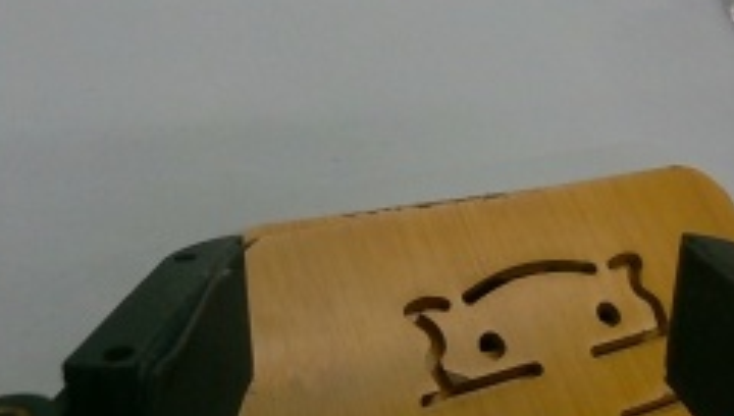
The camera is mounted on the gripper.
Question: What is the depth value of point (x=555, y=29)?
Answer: 22.1 cm

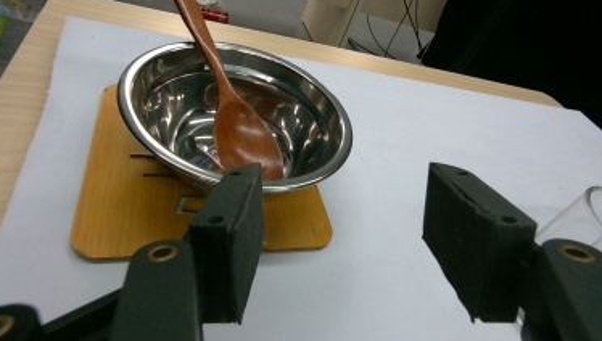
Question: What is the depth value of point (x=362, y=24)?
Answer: 245.0 cm

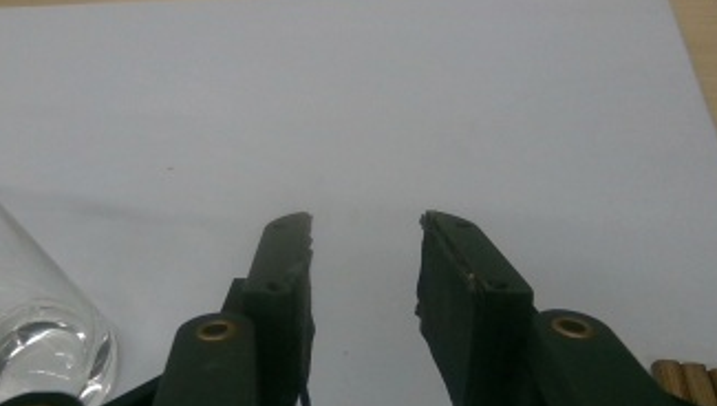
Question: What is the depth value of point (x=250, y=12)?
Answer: 34.3 cm

